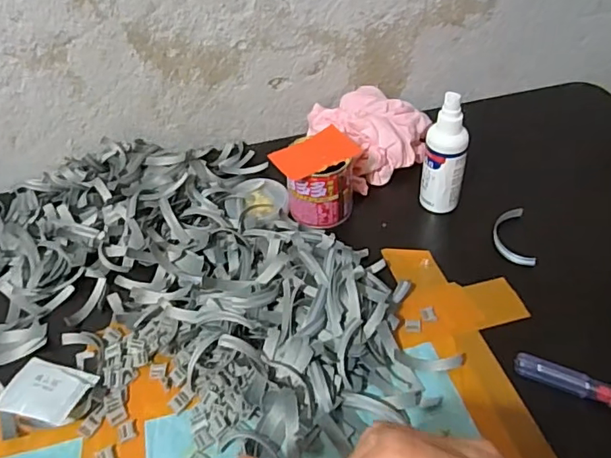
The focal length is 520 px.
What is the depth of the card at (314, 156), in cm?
50.5
